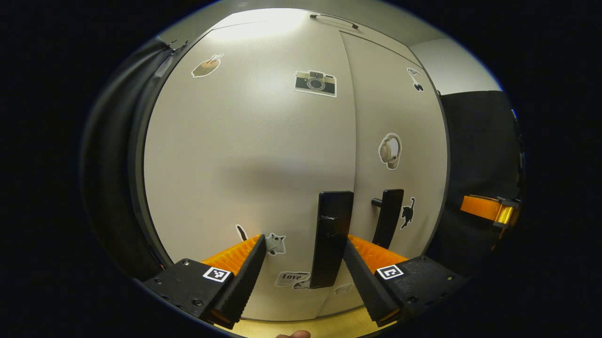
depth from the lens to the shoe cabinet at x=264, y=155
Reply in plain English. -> Relative to the camera, the shoe cabinet at x=264, y=155 sits at a depth of 5.3 in.
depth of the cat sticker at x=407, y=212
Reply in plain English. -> Relative to the camera, the cat sticker at x=407, y=212 sits at a depth of 7.2 in.
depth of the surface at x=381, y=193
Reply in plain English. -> Relative to the camera, the surface at x=381, y=193 sits at a depth of 6.6 in.
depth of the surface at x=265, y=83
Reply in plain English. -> Relative to the camera, the surface at x=265, y=83 sits at a depth of 5.1 in.
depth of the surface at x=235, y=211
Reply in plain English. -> Relative to the camera, the surface at x=235, y=211 sits at a depth of 5.2 in.
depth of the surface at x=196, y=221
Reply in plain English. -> Relative to the camera, the surface at x=196, y=221 sits at a depth of 4.9 in.
